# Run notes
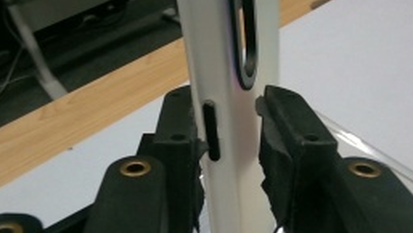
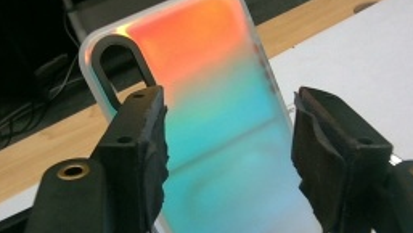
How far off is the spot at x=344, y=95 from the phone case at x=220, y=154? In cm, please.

approx. 17.6 centimeters

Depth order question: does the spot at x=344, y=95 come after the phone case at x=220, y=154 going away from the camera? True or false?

true

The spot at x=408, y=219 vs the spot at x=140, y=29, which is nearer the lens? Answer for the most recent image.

the spot at x=408, y=219

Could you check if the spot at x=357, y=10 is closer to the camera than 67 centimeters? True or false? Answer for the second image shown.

true

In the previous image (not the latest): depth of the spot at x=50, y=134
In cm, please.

approx. 31.1 centimeters

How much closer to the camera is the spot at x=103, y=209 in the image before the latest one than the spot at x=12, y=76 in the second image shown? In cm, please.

141.4 centimeters

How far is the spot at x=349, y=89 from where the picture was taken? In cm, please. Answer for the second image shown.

approx. 29.3 centimeters

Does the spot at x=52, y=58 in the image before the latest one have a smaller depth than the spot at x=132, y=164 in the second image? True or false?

false

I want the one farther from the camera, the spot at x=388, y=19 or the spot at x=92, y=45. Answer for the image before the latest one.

the spot at x=92, y=45

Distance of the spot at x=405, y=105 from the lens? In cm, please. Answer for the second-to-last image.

approx. 26.2 centimeters

